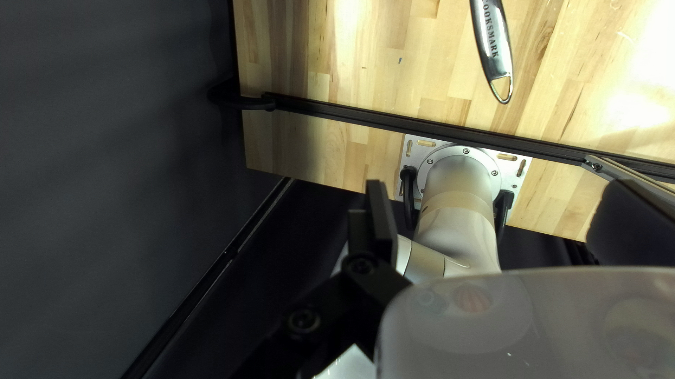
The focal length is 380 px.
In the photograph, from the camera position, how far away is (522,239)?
90.3 centimetres

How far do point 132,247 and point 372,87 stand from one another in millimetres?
442

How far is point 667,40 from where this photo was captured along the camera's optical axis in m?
0.43

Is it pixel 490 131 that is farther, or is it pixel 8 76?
pixel 490 131

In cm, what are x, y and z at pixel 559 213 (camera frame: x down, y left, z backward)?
(3.0, -34.3, -57.8)

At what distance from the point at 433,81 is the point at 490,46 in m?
0.20

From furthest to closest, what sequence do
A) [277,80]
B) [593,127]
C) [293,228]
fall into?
[293,228] → [277,80] → [593,127]

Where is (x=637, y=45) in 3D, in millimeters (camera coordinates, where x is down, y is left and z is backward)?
(-175, -354, -441)

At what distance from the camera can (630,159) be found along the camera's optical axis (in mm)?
503

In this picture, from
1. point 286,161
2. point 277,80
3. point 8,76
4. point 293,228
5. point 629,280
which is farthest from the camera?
point 293,228

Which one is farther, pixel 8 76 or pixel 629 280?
pixel 8 76

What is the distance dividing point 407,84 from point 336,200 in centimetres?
57.8

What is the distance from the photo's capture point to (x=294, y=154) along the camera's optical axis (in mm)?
663

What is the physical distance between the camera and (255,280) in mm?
862

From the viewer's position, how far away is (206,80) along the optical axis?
0.65 meters

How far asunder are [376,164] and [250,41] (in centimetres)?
27.7

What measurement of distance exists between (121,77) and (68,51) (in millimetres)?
75

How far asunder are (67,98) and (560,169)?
643 mm

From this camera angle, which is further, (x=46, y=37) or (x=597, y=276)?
(x=46, y=37)

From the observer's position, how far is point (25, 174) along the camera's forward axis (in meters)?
0.40

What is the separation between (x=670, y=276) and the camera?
0.08 meters

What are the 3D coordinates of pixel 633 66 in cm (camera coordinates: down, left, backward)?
(-15.4, -35.9, -45.3)

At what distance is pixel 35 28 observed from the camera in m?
0.38
